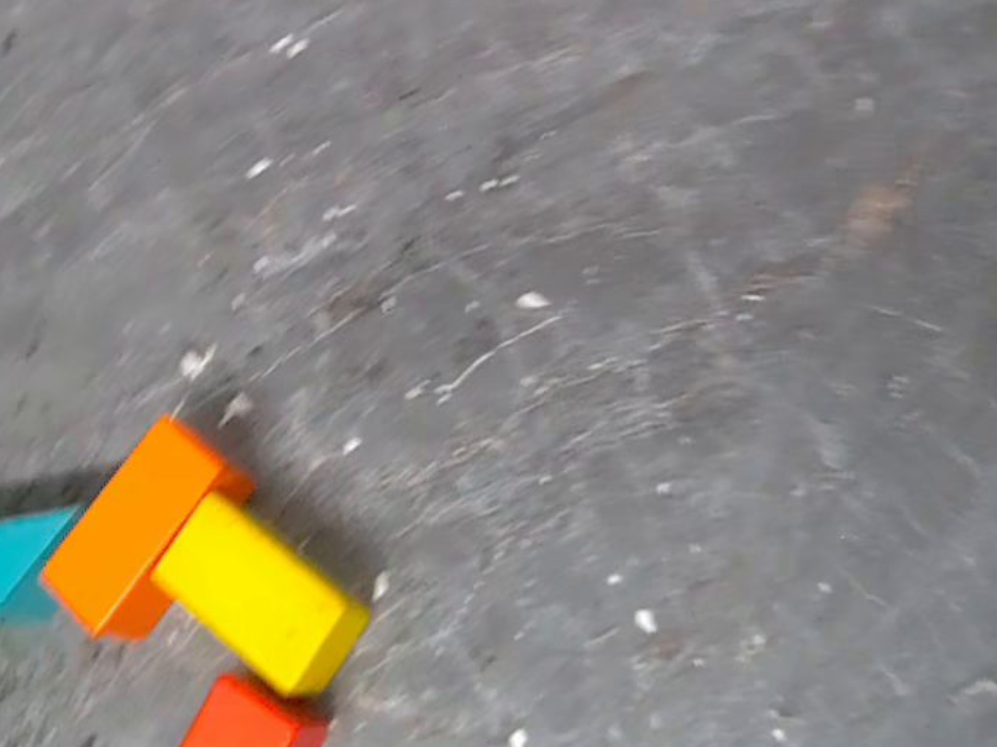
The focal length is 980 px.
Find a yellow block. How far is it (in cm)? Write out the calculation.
Position in the image: (240, 579)
Opposite edges: (176, 534), (340, 664)
Apparent size = √((340 − 176)² + (664 − 534)²) = 209 px
Actual size ≈ 6.4 cm
Depth = focal length × actual size ÷ apparent size = 980 × 6.4 ÷ 209 = 30.0 cm
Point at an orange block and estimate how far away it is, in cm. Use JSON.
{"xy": [104, 562], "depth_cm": 30.9}
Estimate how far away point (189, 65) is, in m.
0.41
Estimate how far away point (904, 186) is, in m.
0.34
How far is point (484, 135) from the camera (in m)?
0.38
